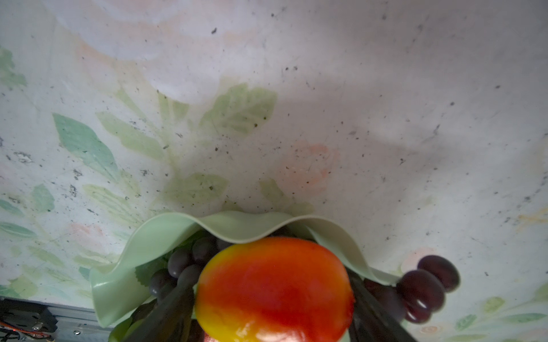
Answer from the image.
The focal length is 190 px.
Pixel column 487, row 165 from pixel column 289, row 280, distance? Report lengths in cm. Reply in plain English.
Going straight from pixel column 487, row 165 to pixel column 289, row 280 covers 16.8 centimetres.
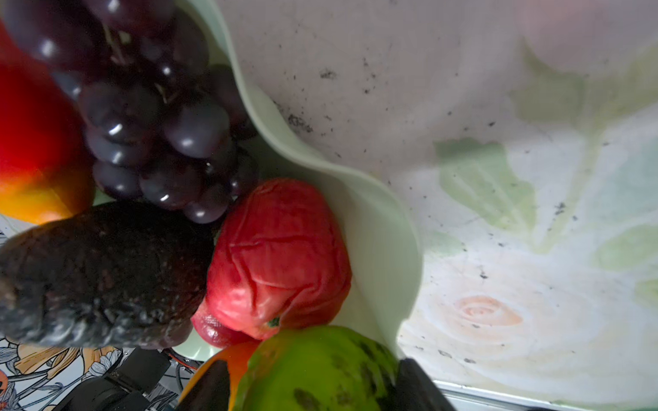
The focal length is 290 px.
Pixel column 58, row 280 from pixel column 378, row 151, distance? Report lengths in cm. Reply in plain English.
Going straight from pixel column 58, row 280 to pixel column 378, row 151 covers 12.3 centimetres.
